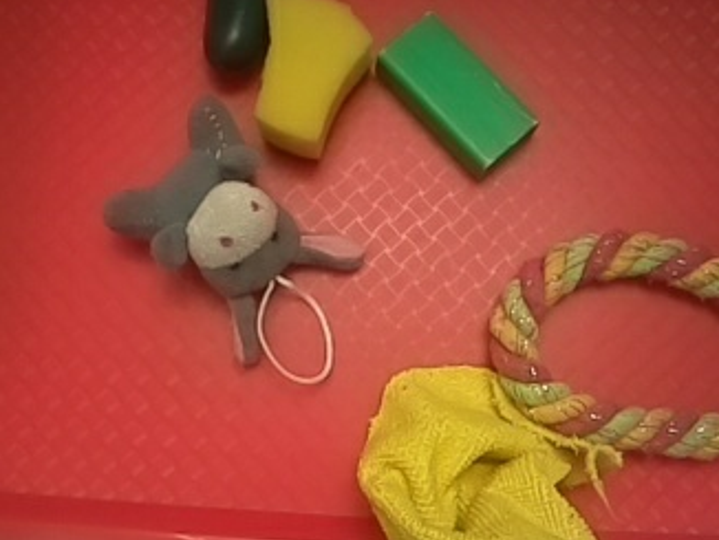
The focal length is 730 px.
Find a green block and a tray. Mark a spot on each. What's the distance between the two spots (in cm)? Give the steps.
Green block: at (457, 91), depth ~ 27.1 cm
Tray: at (14, 391), depth ~ 28.3 cm
Gap across the image ~ 20.6 cm
Depth gap = 28.3 - 27.1 = 1.2 cm
Distance = sqrt(gap across the image**2 + depth gap**2) = sqrt(20.6**2 + 1.2**2) = 20.6 cm
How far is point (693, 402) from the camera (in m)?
0.277
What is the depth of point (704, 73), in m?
0.285
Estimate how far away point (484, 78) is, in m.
0.271
